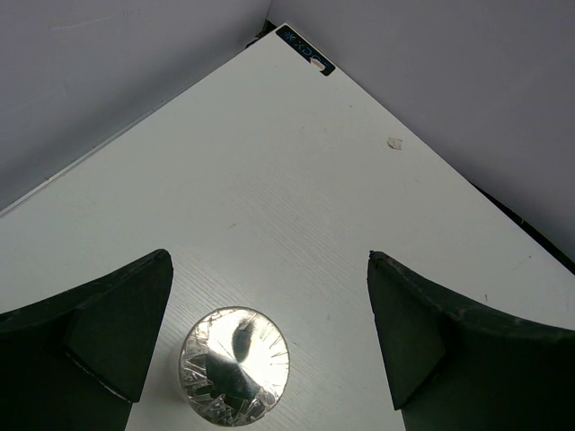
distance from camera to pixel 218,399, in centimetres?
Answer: Roughly 20.0 cm.
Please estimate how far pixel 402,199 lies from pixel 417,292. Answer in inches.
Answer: Roughly 17.8 in.
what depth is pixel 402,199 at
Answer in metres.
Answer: Roughly 0.521 m.
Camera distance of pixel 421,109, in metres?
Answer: Roughly 0.573 m.
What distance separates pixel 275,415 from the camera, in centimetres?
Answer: Roughly 34.9 cm.
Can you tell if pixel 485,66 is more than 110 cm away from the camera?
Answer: No.
